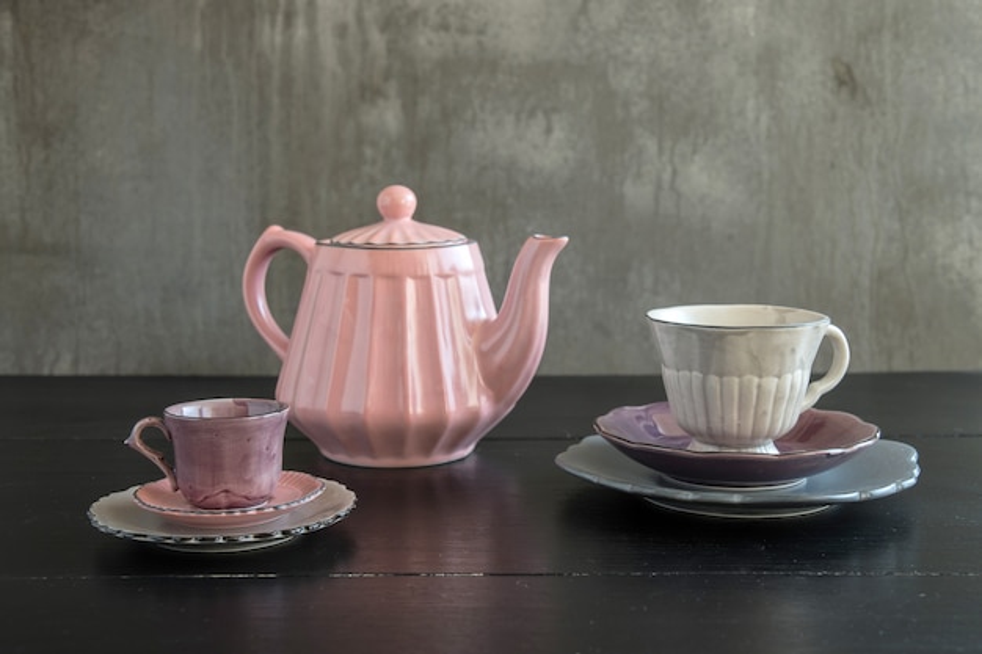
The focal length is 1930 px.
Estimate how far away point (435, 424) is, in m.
1.084
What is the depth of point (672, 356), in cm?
100.9
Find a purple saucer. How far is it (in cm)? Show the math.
Location: (736, 468)
Edges: (598, 430), (868, 446)
Span in pixels = √((868 − 598)² + (446 − 430)²) = 270 px
Physical span ≈ 13.9 cm
Depth = focal length × physical span ÷ span in pixels = 1930 × 13.9 ÷ 270 = 99.4 cm
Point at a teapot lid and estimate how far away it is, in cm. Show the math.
Location: (397, 226)
Edges: (331, 239), (466, 237)
Span in pixels = √((466 − 331)² + (239 − 237)²) = 135 px
Physical span ≈ 7.9 cm
Depth = focal length × physical span ÷ span in pixels = 1930 × 7.9 ÷ 135 = 112.9 cm
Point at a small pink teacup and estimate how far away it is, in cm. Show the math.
Location: (220, 450)
Edges: (126, 443), (281, 454)
Span in pixels = √((281 − 126)² + (454 − 443)²) = 155 px
Physical span ≈ 7.5 cm
Depth = focal length × physical span ÷ span in pixels = 1930 × 7.5 ÷ 155 = 93.4 cm
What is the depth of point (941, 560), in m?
0.910
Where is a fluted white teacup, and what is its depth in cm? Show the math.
Location: (742, 370)
Edges: (662, 375), (847, 363)
Span in pixels = √((847 − 662)² + (375 − 363)²) = 185 px
Physical span ≈ 9.6 cm
Depth = focal length × physical span ÷ span in pixels = 1930 × 9.6 ÷ 185 = 100.2 cm
